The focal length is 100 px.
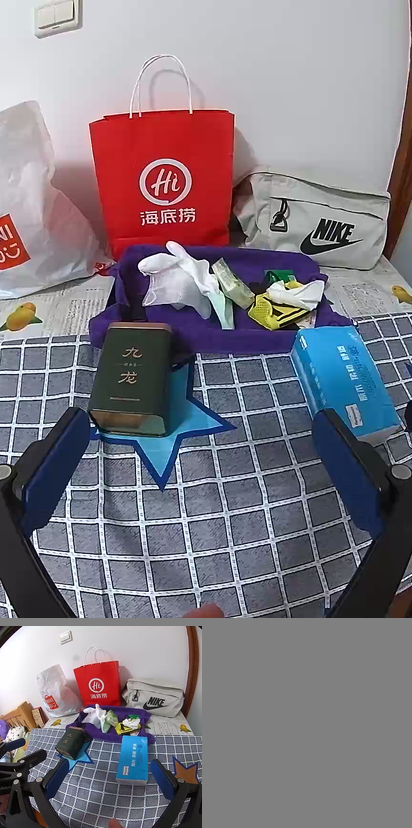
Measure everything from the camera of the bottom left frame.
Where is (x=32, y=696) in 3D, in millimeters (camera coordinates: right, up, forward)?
(-711, 321, 761)

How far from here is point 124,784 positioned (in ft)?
0.805

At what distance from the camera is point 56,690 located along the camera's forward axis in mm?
462

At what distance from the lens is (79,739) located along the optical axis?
1.210ft

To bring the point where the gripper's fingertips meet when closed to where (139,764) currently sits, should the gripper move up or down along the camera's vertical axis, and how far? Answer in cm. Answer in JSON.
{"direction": "down", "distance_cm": 6.1}

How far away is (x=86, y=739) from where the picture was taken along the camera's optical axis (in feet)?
1.362

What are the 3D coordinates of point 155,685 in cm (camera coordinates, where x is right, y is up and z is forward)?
(27.4, 22.0, 39.9)

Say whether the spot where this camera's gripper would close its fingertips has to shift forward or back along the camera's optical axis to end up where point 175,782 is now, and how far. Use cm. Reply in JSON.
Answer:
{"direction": "back", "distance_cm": 7.3}

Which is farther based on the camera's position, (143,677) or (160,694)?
(143,677)

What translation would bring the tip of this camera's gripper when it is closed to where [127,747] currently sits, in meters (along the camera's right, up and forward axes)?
(0.070, -0.021, 0.162)

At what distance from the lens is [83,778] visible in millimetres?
288

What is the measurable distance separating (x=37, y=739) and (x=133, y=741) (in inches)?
20.86

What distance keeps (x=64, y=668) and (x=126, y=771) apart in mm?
712

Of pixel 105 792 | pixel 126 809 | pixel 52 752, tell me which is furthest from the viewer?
pixel 52 752

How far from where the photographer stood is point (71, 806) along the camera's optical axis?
217 millimetres

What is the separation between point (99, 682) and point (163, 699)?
34.8 cm

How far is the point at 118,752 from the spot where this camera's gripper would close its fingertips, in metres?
0.232

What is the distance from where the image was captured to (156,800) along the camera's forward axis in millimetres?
176

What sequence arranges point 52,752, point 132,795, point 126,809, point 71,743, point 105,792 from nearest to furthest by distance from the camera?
point 126,809 → point 132,795 → point 105,792 → point 71,743 → point 52,752

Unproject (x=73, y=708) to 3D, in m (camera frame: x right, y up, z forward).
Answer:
(-0.174, 0.117, 0.570)

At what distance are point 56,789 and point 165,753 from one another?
0.360 meters

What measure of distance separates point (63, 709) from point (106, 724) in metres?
0.300

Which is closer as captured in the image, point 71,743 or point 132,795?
point 132,795

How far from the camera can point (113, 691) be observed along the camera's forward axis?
1.594 ft

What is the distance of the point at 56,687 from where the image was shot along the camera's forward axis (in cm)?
45.4

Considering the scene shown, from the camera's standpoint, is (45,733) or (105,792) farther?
(45,733)

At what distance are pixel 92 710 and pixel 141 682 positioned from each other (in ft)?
0.958
